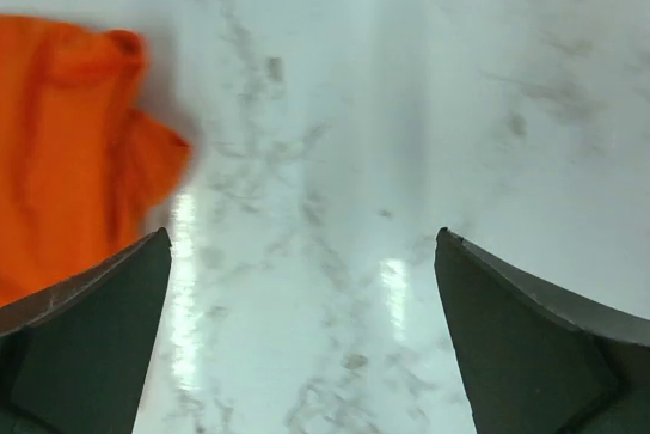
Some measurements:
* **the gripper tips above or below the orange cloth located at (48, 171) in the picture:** below
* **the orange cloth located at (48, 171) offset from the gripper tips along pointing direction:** 2.6 inches
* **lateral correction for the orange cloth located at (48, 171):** left: 4.8 inches
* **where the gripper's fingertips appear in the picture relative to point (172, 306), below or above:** above
